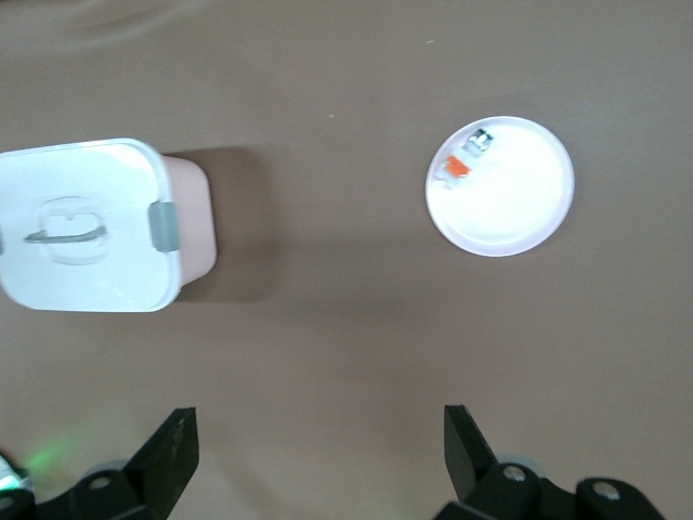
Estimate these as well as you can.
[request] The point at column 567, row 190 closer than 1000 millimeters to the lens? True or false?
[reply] True.
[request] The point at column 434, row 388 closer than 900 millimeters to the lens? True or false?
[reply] True.
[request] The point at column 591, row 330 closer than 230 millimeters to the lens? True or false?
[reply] False.
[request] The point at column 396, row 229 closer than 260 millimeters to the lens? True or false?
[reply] False.
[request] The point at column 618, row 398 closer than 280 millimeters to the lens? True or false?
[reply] False.
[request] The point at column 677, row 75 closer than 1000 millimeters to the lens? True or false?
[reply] True.
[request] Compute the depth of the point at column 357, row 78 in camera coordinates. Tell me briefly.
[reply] 597 millimeters.
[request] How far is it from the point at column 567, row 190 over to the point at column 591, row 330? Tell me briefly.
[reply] About 197 millimeters apart.
